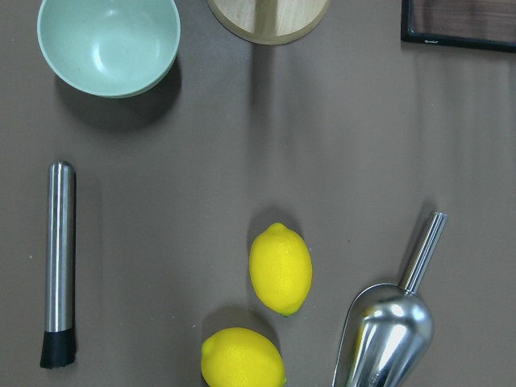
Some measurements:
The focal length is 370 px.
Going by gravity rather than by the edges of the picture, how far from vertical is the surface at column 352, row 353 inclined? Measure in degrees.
48°
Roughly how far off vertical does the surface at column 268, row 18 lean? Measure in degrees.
87°
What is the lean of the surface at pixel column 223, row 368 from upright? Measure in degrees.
75°
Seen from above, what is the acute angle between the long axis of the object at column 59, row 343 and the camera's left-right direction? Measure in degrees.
88°
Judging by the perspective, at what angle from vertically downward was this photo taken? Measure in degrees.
6°
